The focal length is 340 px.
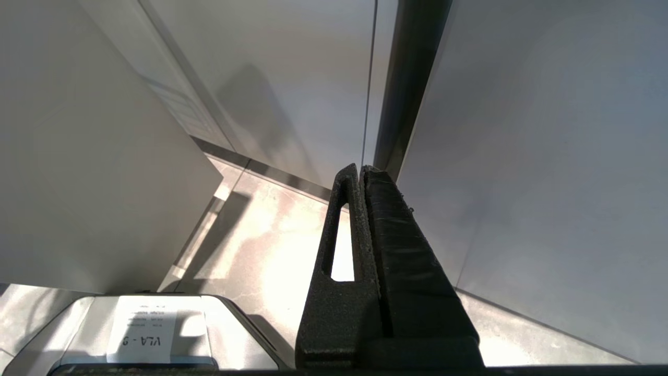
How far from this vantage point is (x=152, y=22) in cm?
45.2

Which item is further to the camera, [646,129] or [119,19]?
[119,19]

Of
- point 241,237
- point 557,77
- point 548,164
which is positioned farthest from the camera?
point 241,237

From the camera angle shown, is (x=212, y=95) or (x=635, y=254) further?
(x=212, y=95)

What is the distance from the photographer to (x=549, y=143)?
23.8cm

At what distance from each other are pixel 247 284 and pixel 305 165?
331 millimetres

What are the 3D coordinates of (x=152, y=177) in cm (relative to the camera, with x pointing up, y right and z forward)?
(2.2, -30.4, 55.7)

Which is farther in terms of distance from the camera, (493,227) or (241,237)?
(241,237)

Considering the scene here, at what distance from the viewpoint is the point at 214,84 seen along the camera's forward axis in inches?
21.29

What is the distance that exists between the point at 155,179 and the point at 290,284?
384 mm

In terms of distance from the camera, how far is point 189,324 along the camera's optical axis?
510 mm

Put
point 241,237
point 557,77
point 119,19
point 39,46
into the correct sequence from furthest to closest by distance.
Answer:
point 241,237 → point 119,19 → point 39,46 → point 557,77

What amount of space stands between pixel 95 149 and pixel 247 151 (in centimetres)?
33.8

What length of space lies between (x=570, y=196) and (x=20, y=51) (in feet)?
1.718

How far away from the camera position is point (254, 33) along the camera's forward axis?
0.385m

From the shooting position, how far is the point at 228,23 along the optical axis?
39.0cm

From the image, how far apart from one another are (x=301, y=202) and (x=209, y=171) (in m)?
0.246

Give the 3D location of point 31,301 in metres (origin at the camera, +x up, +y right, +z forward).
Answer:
(-0.263, -0.719, 0.787)

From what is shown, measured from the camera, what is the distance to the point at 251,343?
49.7 centimetres

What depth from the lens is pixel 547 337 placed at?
690 mm

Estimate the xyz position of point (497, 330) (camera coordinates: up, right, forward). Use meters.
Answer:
(-0.298, 0.347, 0.706)

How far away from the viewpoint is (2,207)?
0.357 metres

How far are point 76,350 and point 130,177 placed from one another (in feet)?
0.845
